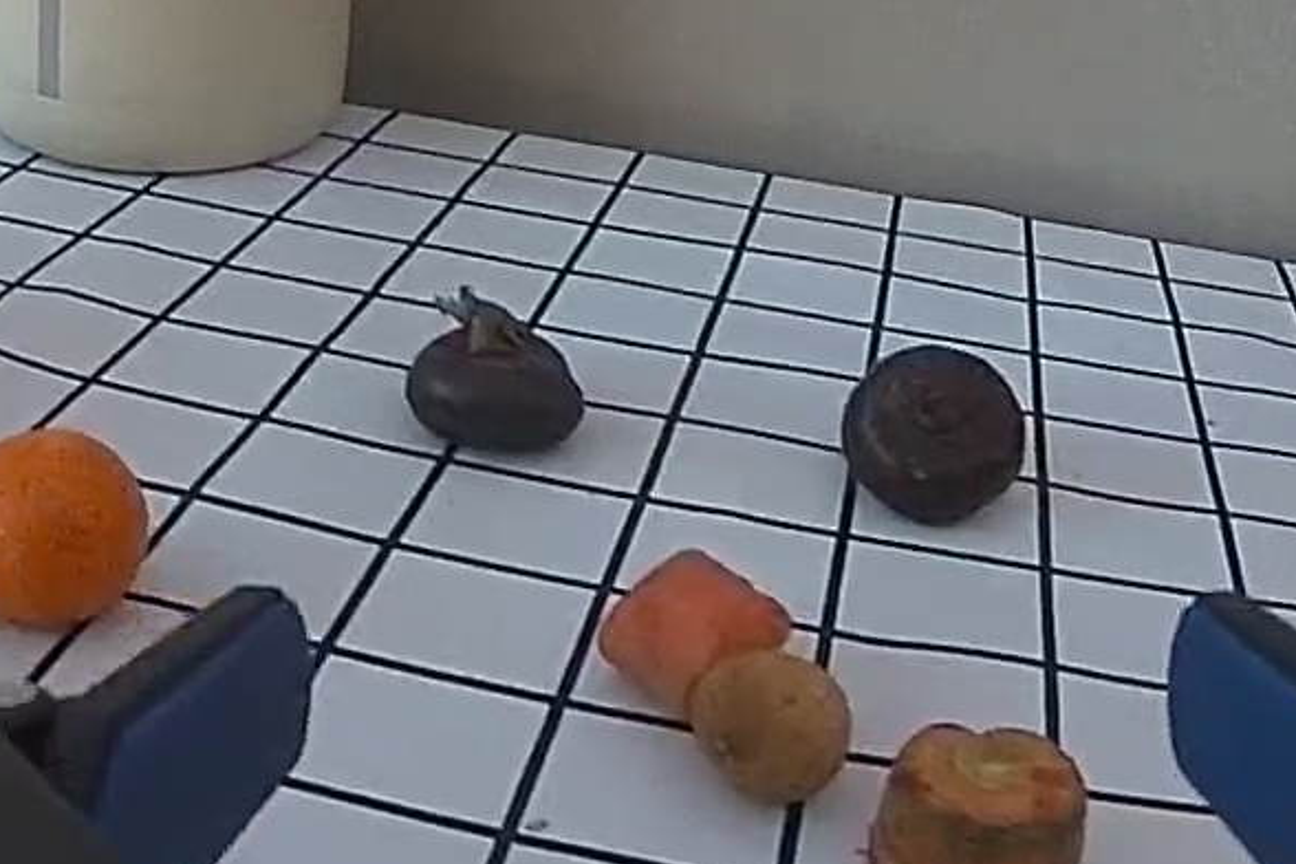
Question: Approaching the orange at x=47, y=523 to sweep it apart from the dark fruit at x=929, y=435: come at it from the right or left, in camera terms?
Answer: Right

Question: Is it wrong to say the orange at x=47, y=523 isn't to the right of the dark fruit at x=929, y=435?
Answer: No

